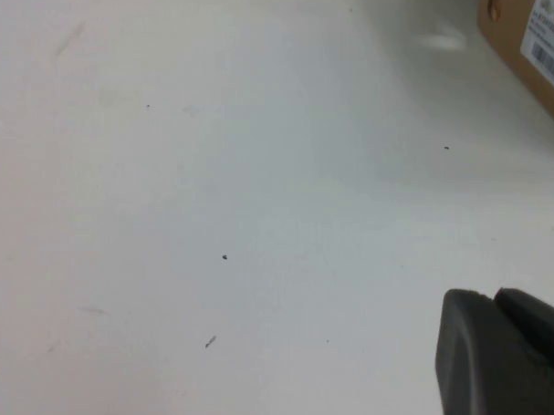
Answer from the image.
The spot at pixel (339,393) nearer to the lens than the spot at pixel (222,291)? yes
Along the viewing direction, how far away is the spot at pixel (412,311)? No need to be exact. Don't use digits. twenty-six centimetres
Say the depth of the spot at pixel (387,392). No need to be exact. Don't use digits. twenty-three centimetres
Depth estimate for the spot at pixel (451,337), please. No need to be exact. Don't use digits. ten centimetres
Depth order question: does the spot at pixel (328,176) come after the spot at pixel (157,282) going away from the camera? yes
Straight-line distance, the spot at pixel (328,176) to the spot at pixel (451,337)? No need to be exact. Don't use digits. twenty-three centimetres
